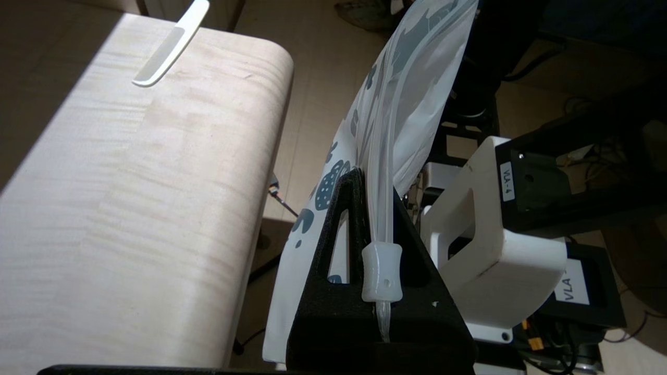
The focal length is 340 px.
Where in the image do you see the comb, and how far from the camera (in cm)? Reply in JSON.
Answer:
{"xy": [172, 44], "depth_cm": 40.4}

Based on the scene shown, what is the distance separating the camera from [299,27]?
161.5cm

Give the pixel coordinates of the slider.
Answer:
(382, 273)

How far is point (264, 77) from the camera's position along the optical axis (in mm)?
407

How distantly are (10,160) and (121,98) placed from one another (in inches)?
4.42

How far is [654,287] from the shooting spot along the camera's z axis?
4.260 feet

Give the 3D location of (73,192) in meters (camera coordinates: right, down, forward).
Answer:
(-0.236, -0.001, 0.303)

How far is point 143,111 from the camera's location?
1.162ft

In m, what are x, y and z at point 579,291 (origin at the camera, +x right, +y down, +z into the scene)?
(0.366, 0.146, 0.495)

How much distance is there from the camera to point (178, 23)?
0.401 meters

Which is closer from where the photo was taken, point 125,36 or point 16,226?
point 16,226

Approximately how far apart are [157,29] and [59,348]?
360 millimetres

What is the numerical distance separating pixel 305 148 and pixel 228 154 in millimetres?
968

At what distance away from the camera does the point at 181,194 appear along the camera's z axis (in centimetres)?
31.8

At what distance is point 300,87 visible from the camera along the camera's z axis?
56.72 inches

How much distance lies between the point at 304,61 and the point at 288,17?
29.6cm

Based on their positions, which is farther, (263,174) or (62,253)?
(263,174)

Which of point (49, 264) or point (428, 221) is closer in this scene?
point (49, 264)

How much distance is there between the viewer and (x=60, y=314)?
0.256 meters
